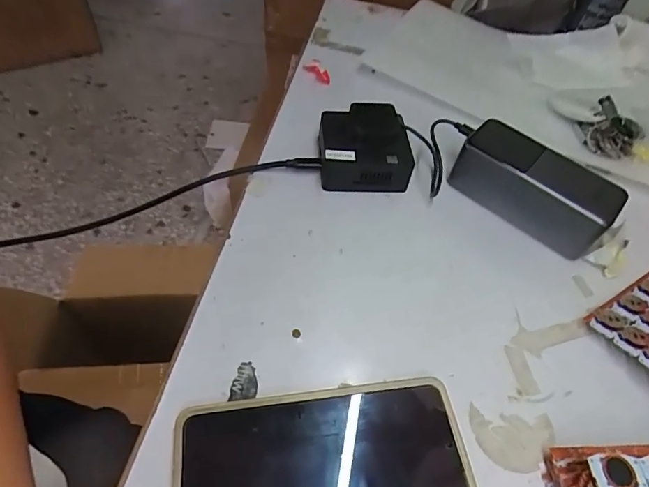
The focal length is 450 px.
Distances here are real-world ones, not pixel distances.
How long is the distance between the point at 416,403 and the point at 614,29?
55.1 cm

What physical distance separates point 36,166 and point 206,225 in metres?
0.61

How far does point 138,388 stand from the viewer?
646 mm

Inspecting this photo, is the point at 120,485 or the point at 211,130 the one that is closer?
the point at 120,485

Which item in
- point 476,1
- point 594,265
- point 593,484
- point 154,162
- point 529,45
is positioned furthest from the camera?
point 154,162

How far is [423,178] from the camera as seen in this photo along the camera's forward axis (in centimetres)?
42.4

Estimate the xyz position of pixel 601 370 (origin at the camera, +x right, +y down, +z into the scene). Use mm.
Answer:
(197, 90, 320)

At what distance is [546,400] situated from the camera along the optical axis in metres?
0.30

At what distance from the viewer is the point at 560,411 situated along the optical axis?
30.1 centimetres

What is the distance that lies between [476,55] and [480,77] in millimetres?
29

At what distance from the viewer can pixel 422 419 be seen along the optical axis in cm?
27.6

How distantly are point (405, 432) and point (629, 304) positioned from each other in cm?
21.2

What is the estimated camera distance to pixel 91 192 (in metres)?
1.38

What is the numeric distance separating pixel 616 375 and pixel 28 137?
5.786 ft

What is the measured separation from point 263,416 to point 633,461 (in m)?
0.21

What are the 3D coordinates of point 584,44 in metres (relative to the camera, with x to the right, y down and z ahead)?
(0.334, -0.256, 0.578)

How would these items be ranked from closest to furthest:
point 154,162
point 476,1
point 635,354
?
point 635,354 < point 476,1 < point 154,162

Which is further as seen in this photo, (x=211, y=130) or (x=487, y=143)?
(x=211, y=130)

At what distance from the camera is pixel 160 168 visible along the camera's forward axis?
1.48m

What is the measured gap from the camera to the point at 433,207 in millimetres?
406

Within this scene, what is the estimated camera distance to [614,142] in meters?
0.45

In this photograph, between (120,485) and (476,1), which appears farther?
(476,1)

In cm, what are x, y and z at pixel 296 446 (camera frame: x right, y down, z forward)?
(-1.6, 11.9, 26.2)
